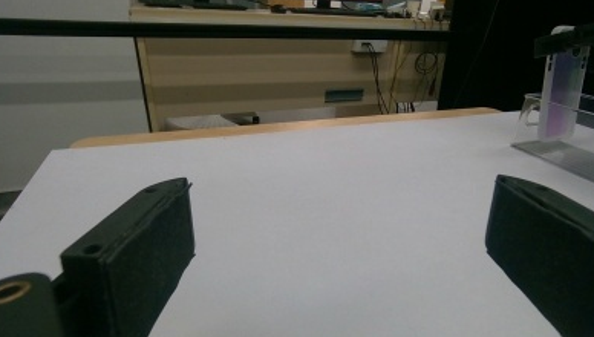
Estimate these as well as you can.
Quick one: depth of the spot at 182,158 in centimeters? 39 centimetres
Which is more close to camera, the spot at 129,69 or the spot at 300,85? the spot at 129,69
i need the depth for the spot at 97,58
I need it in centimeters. 125 centimetres
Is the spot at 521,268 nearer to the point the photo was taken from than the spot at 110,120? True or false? true
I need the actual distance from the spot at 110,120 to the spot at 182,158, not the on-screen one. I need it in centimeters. 116 centimetres
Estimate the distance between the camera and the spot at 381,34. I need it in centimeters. 124 centimetres
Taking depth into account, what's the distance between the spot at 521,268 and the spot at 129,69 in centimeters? 147 centimetres
